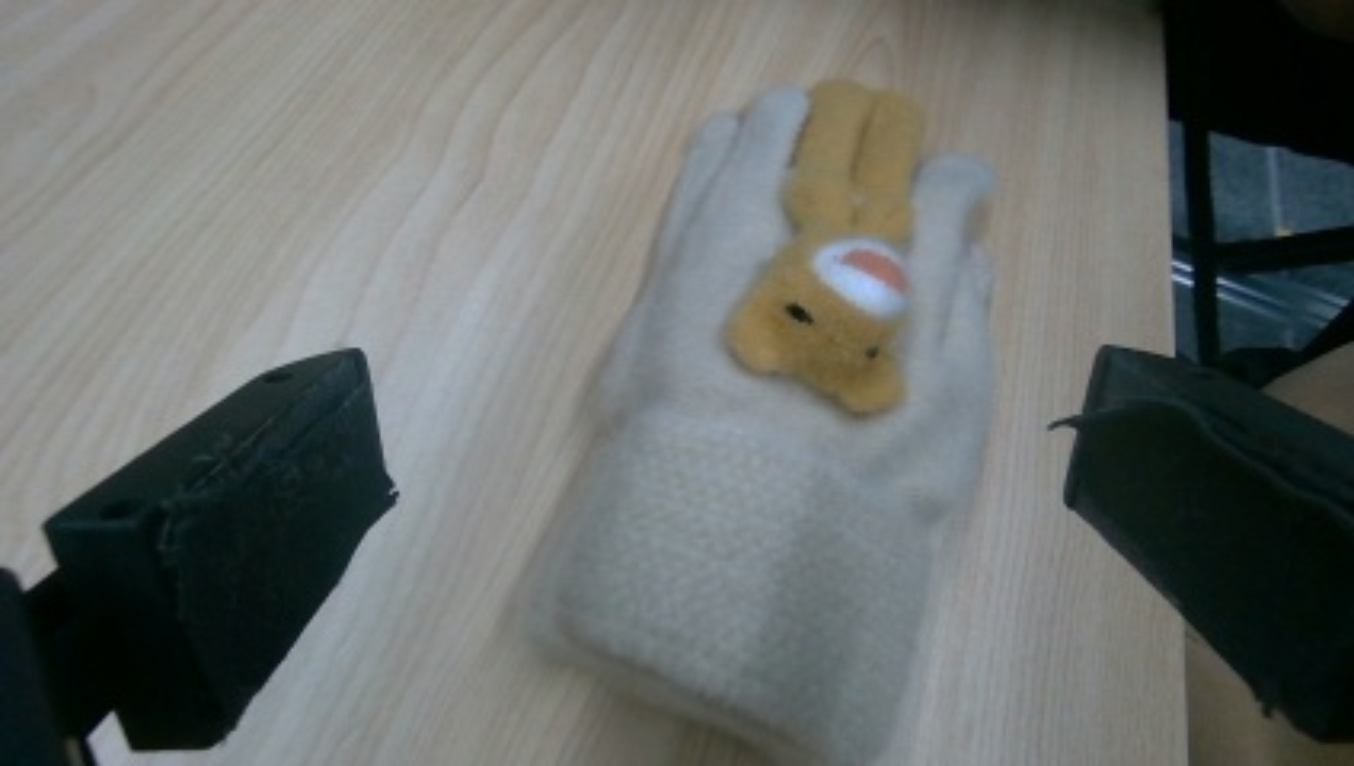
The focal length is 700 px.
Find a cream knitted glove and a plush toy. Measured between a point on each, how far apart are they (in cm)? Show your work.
Cream knitted glove: pixel (729, 588), depth ≈ 12.9 cm
Plush toy: pixel (815, 323), depth ≈ 14.5 cm
Difference across the image ≈ 5.4 cm
Depth difference = 14.5 − 12.9 = 1.6 cm
Straight-line distance = √(difference across the image² + depth difference²) = √(5.4² + 1.6²) = 5.6 cm
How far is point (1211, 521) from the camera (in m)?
0.068
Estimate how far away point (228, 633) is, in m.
0.059
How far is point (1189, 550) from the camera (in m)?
0.071
